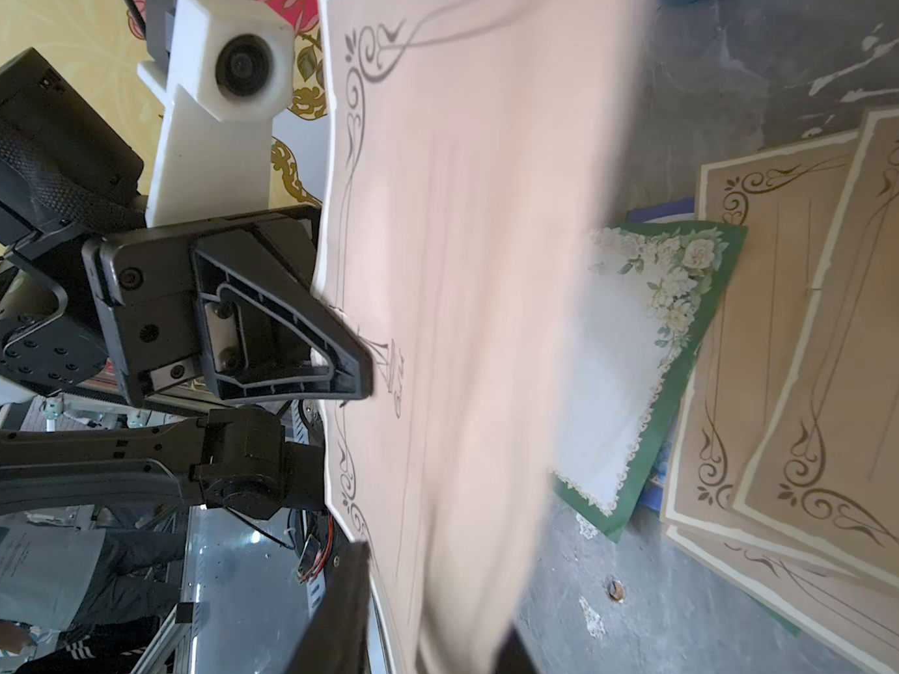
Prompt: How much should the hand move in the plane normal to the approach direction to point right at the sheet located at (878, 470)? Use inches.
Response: You'd move 7.0 inches to the right and 1.3 inches down.

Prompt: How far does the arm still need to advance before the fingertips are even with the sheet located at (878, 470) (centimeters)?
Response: About 6.1 centimeters, forward only.

